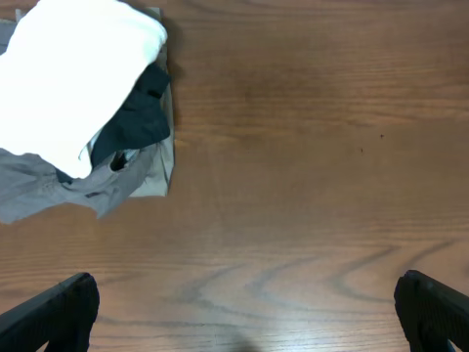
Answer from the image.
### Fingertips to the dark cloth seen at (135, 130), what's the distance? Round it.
35 cm

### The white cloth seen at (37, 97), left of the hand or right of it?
Left

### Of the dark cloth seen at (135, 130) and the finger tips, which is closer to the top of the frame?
The dark cloth seen at (135, 130)

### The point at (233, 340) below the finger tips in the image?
Yes

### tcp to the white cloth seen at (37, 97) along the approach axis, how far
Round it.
29 cm

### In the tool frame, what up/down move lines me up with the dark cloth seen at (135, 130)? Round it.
5 cm down

